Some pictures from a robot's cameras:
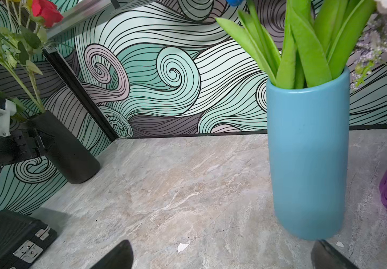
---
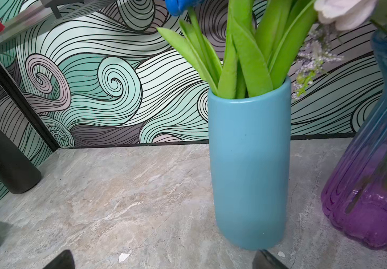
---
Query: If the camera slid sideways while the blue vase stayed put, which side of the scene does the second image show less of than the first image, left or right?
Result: left
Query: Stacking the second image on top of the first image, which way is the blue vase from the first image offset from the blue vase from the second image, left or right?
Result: right
